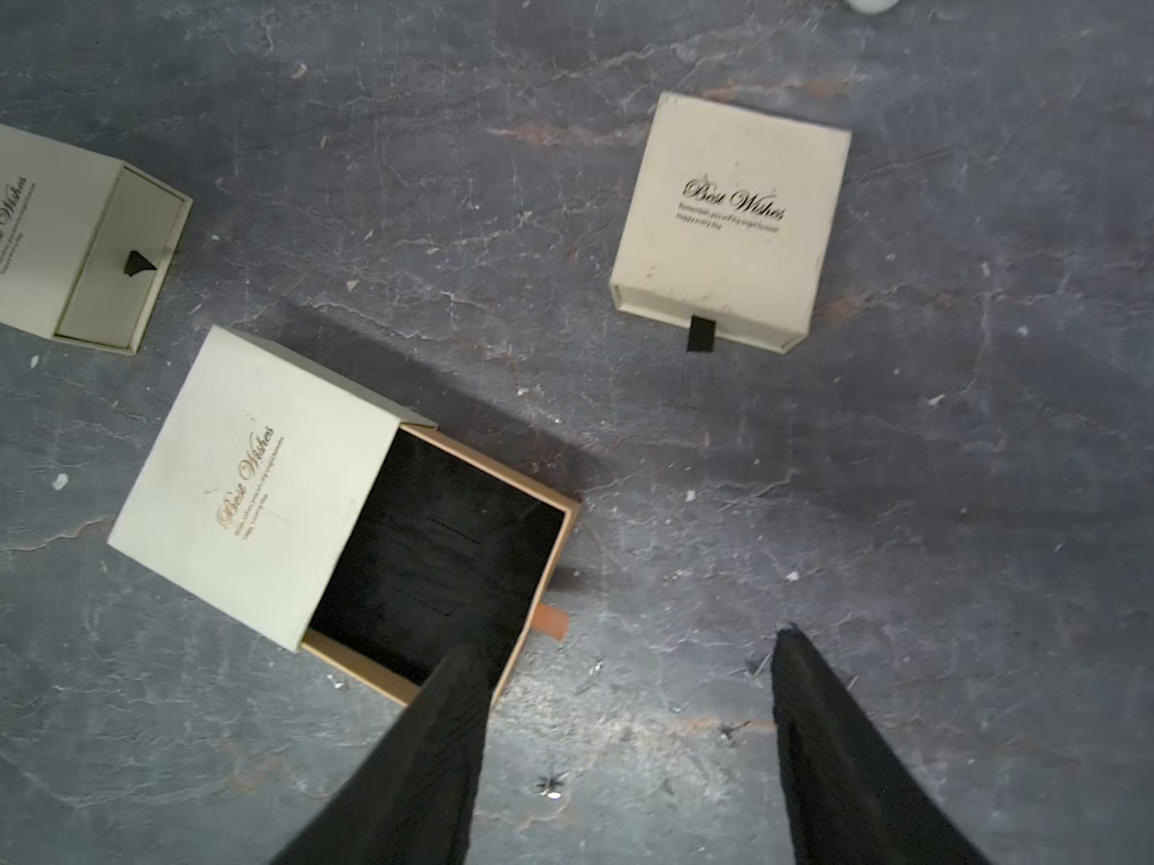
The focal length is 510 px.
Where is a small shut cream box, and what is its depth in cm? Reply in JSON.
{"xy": [731, 222], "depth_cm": 20.3}
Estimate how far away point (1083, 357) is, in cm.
22.3
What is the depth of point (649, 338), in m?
0.237
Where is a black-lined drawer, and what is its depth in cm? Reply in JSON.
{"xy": [447, 555], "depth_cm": 21.2}
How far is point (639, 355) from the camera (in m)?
0.236
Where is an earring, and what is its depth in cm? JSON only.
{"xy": [551, 790], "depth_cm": 21.5}
